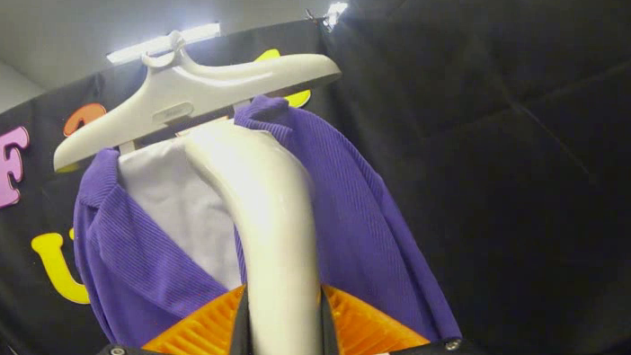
The point at (x=35, y=218) and the point at (x=244, y=91): which of them is farther from the lens? Use a full sentence.
=> Of the pair the point at (x=35, y=218) and the point at (x=244, y=91), the one farther out is the point at (x=35, y=218).
The point at (x=297, y=79) — depth? Measure in cm. Use a full sentence.
=> Relative to the camera, the point at (x=297, y=79) sits at a depth of 32.2 centimeters.
does the point at (x=455, y=93) sit closer to the lens than the point at (x=247, y=299) does
Reply YES or NO.
=> NO
